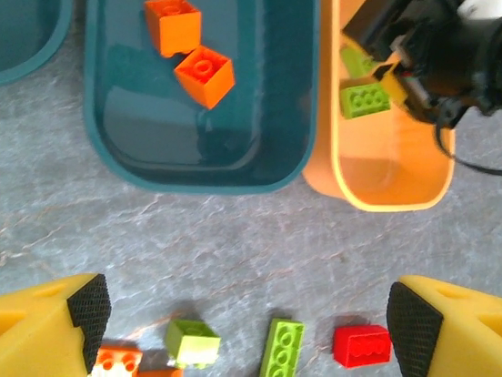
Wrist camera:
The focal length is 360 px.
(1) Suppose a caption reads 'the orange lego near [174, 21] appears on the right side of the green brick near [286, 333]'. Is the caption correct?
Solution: no
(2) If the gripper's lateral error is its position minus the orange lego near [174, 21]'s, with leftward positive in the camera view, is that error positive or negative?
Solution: negative
